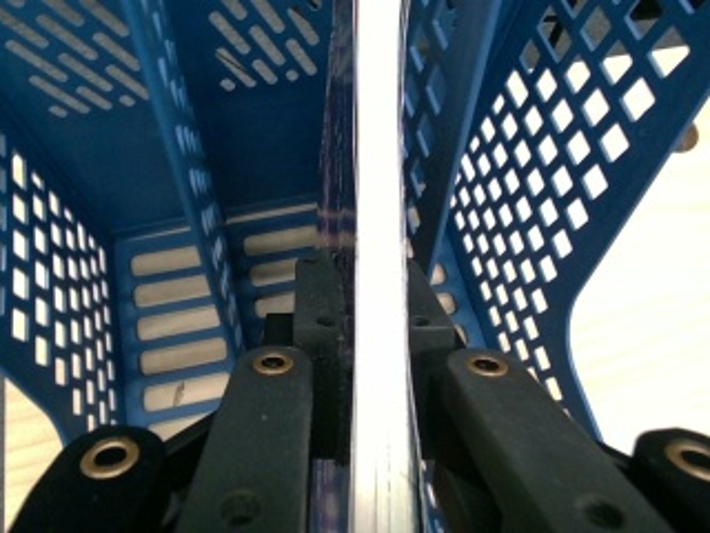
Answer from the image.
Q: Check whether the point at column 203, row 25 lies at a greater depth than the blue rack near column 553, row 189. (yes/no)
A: No
